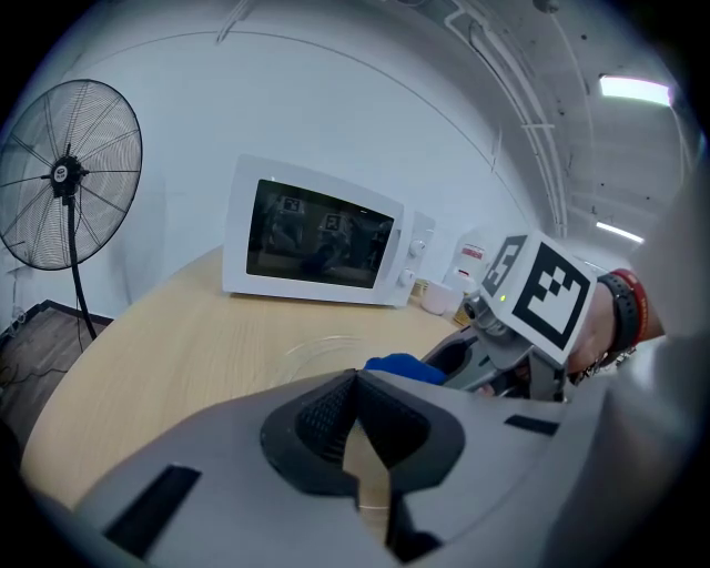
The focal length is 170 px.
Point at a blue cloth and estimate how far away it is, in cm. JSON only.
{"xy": [397, 364], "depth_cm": 14.4}
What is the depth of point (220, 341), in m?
0.182
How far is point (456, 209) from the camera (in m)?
1.347
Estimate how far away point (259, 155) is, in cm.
70.3
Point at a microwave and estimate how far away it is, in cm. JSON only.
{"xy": [306, 233], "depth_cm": 29.2}
